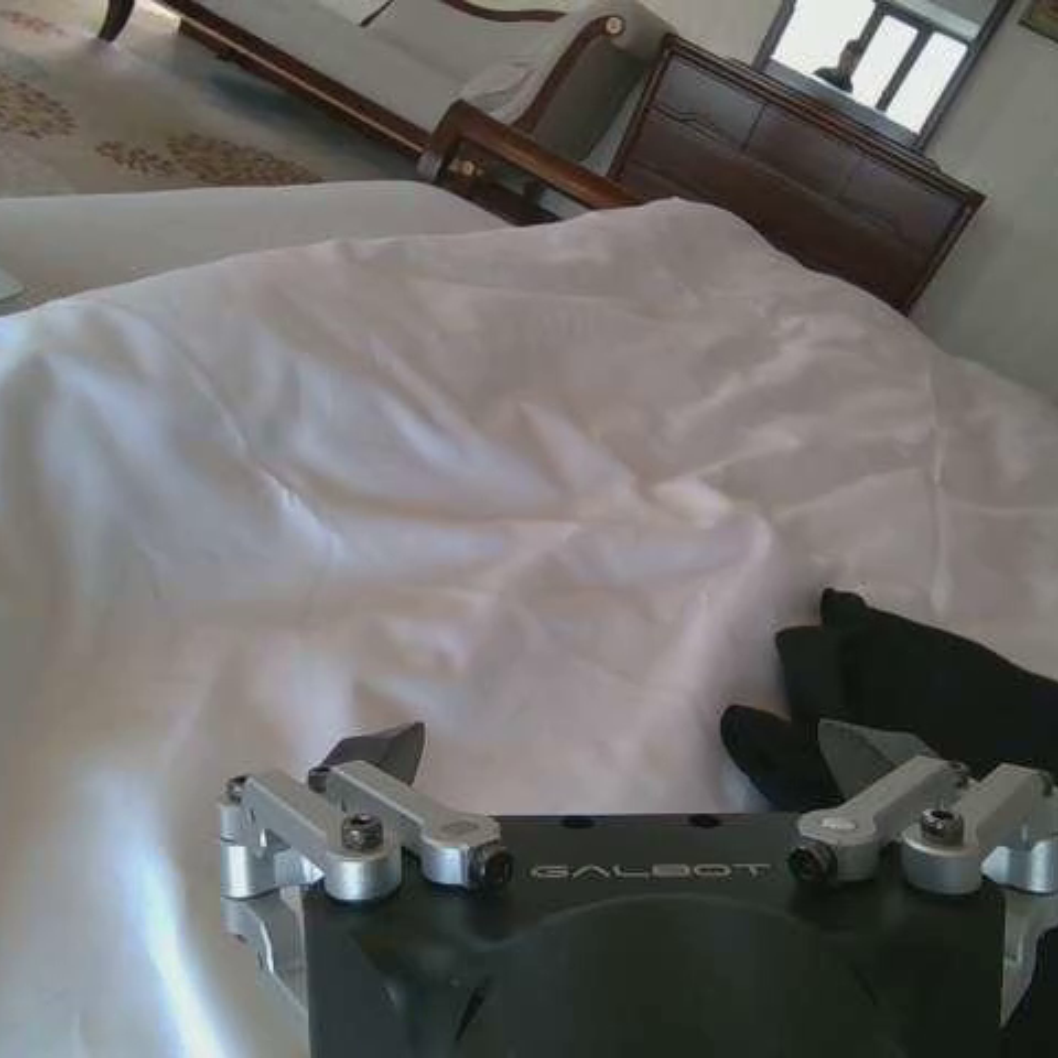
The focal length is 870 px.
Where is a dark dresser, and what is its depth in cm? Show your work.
Position in the image: (860, 208)
Edges: (640, 106), (950, 244)
Size in pixels = √((950 - 640)² + (244 - 106)²) = 339 px
Actual size ≈ 110.6 cm
Distance from the camera = focal length · actual size / size in pixels = 870 · 110.6 / 339 = 283.8 cm
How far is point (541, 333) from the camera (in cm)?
61.6
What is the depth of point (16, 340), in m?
0.316
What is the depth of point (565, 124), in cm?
286.4
